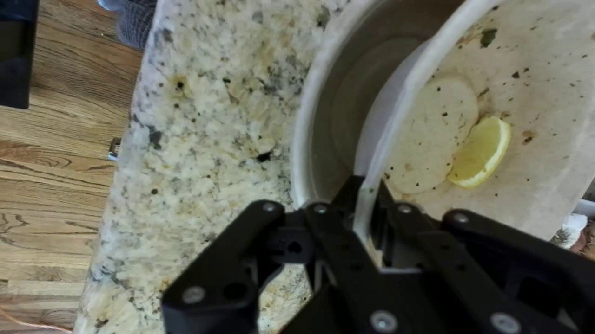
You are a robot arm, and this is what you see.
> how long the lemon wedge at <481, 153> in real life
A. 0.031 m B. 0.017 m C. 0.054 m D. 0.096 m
C. 0.054 m
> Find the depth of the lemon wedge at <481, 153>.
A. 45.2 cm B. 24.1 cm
B. 24.1 cm
